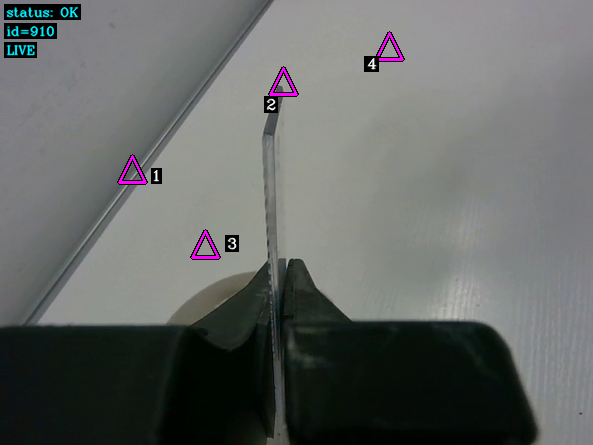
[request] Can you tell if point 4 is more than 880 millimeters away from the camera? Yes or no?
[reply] No.
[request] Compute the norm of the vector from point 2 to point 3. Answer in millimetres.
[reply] 290
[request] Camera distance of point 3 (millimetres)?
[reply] 414
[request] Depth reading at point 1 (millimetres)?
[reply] 575
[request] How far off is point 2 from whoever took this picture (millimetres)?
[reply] 550
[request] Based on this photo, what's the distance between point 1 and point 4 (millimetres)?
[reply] 432
